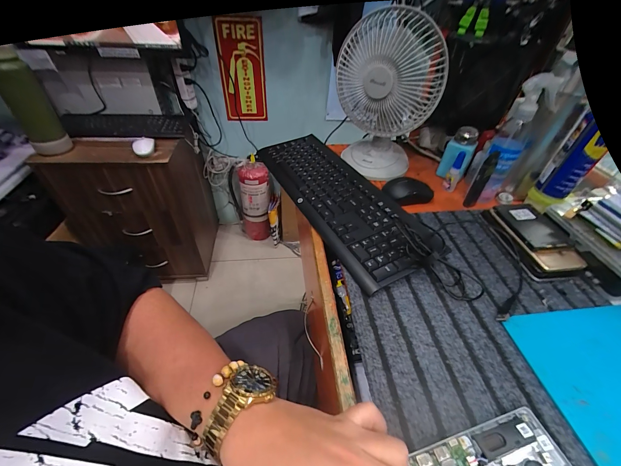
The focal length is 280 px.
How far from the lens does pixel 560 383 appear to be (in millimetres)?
301

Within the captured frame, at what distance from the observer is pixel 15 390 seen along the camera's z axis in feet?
0.561

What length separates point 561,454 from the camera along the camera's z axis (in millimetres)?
252

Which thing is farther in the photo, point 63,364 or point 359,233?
point 359,233

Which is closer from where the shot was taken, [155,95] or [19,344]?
[19,344]

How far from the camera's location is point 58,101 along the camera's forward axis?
3.594 feet

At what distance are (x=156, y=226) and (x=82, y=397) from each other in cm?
104.0

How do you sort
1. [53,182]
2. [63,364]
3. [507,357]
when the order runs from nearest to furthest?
[63,364], [507,357], [53,182]

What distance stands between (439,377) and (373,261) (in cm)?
15.8

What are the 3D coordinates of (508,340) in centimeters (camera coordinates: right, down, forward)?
(24.0, 13.0, 33.6)

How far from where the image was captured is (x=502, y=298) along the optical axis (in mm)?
378

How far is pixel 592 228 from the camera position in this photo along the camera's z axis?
1.312 feet

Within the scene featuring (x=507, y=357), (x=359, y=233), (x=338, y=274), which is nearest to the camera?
(x=507, y=357)

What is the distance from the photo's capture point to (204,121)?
1518 mm

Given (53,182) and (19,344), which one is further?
(53,182)

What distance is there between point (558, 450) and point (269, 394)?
0.890 ft

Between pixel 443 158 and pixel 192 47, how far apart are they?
4.470ft

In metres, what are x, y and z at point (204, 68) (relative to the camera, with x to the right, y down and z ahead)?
(-0.572, -0.886, 1.485)

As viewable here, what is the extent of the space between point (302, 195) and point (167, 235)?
2.932 ft

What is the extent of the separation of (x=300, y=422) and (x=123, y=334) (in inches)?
8.32

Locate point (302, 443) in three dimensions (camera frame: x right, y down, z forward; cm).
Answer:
(-0.6, 15.8, 20.8)

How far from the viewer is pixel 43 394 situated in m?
0.183

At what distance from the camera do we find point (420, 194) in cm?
51.8
